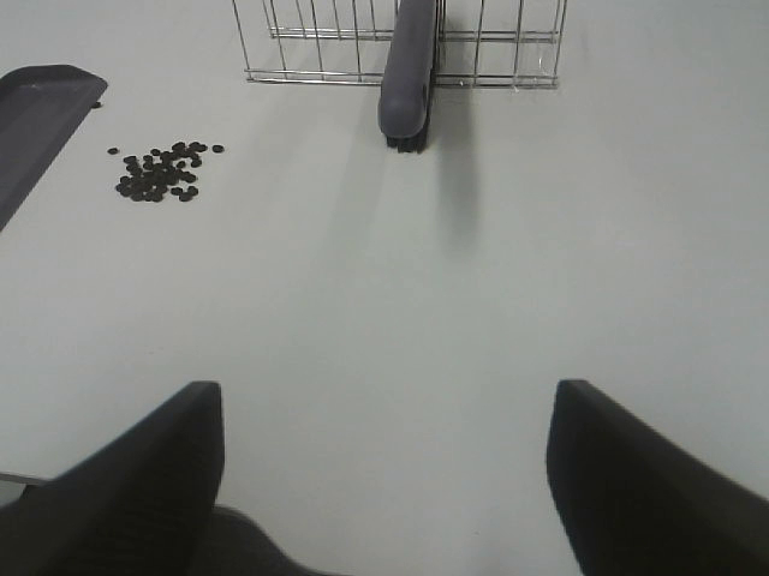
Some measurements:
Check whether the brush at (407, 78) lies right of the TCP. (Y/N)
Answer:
Y
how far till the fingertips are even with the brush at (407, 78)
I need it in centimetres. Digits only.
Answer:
26.8
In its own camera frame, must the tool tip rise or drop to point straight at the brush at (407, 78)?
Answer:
up
